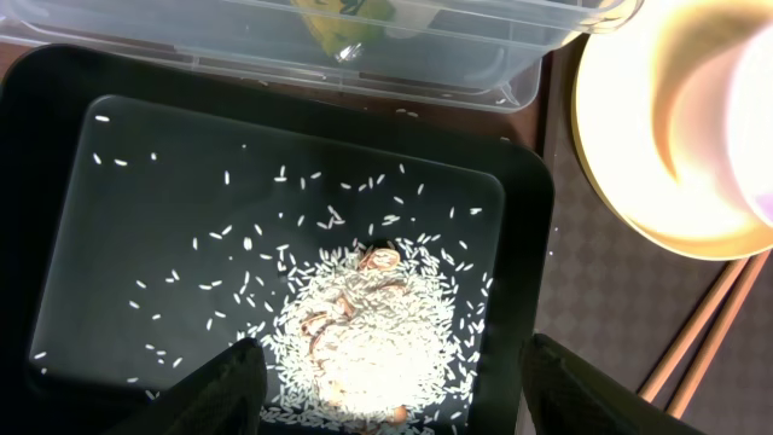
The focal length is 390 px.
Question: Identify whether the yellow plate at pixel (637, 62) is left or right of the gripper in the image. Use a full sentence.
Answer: From the hand's current position, the yellow plate is to the right.

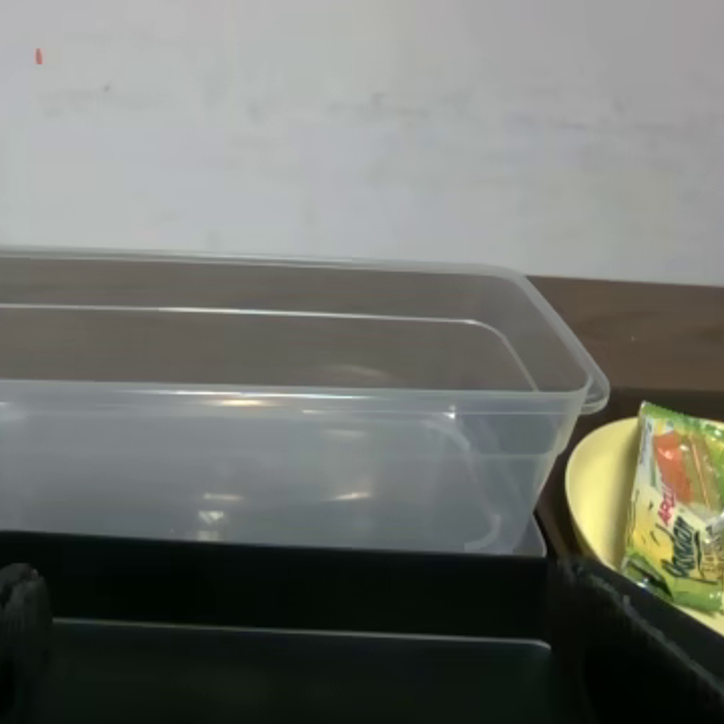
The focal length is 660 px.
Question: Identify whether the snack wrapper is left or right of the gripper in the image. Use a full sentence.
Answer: From the hand's current position, the snack wrapper is to the right.

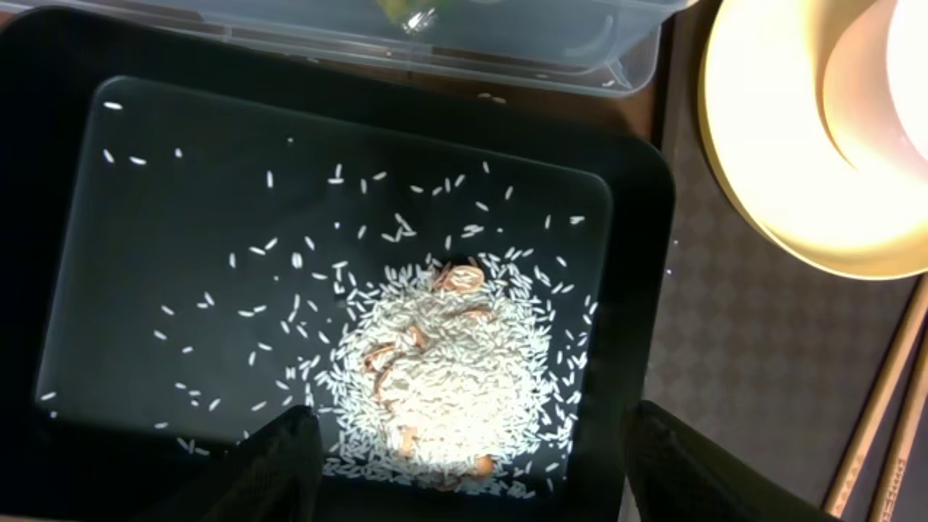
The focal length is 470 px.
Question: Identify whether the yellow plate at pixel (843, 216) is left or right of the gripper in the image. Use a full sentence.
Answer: From the hand's current position, the yellow plate is to the right.

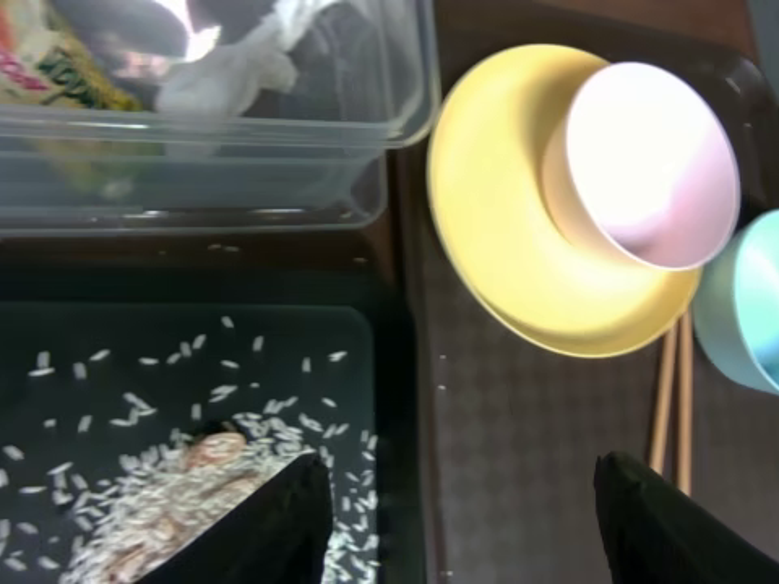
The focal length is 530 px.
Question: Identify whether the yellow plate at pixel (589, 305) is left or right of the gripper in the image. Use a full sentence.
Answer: From the hand's current position, the yellow plate is to the right.

